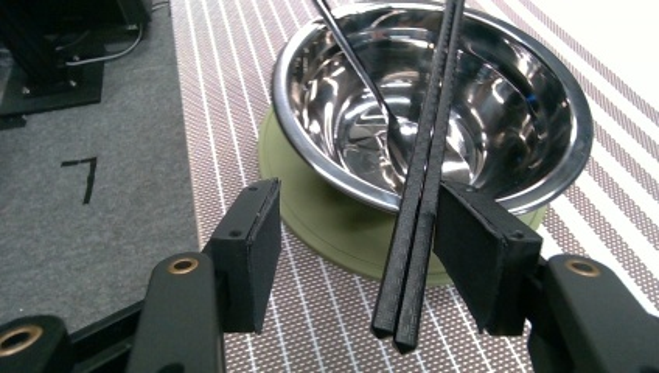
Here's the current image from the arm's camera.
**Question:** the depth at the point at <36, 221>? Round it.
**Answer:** 89 centimetres

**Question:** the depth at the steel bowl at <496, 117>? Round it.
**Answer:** 18 centimetres

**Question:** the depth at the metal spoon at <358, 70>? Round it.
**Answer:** 17 centimetres

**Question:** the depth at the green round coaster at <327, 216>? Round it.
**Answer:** 16 centimetres

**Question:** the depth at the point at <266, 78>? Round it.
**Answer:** 22 centimetres

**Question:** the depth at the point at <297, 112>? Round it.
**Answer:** 14 centimetres

